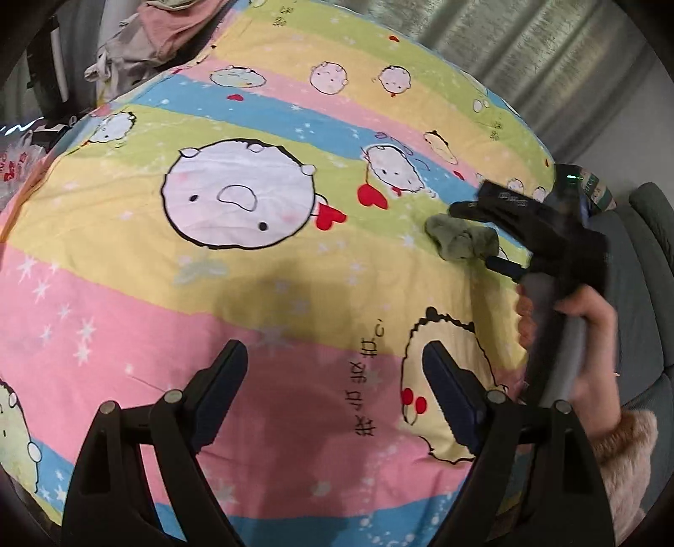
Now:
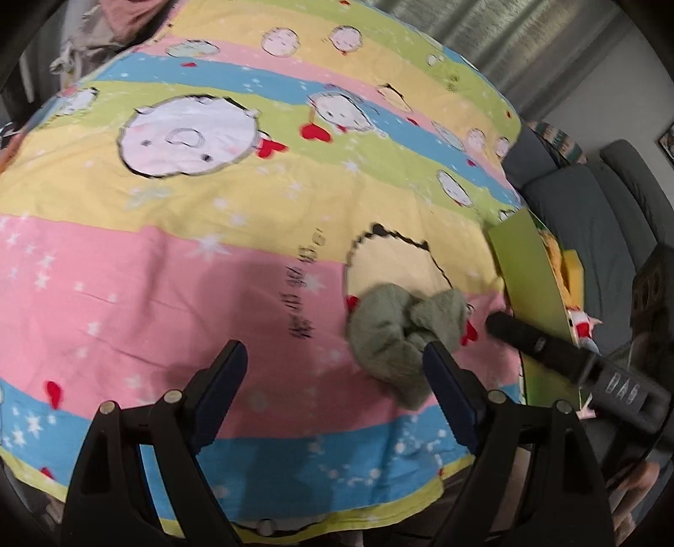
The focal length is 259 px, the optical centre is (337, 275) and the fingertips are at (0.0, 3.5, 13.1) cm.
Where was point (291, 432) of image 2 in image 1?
[347, 512]
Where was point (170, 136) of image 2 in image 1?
[221, 194]
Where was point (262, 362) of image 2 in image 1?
[326, 458]
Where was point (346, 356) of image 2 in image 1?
[402, 450]
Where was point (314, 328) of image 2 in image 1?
[374, 425]
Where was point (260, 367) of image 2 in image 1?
[325, 462]
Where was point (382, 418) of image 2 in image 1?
[423, 495]
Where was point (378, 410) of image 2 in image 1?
[421, 489]
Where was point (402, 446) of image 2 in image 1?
[437, 519]
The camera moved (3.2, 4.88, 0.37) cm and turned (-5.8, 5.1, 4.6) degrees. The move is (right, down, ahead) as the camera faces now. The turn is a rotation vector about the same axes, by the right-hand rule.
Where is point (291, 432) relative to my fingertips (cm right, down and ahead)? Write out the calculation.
Same point in image 1: (347, 512)
Lens distortion: too large to triangulate
Estimated depth ≈ 12.0 cm
Right of the camera ≈ -2.5 cm
Down from the camera ≈ 8.5 cm
Offset = (right, down, depth) - fingertips = (-2.5, 8.5, 12.0) - (0.0, 3.5, 13.1) = (-2.5, 5.0, -1.1) cm
Between the fingers? no
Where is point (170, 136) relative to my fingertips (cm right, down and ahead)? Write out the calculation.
Same point in image 1: (221, 194)
Lens distortion: too large to triangulate
Estimated depth ≈ 18.0 cm
Right of the camera ≈ -15.8 cm
Down from the camera ≈ -13.1 cm
Offset = (right, down, depth) - fingertips = (-15.8, -13.1, 18.0) - (0.0, 3.5, 13.1) = (-15.8, -16.6, 4.9) cm
Between the fingers? no
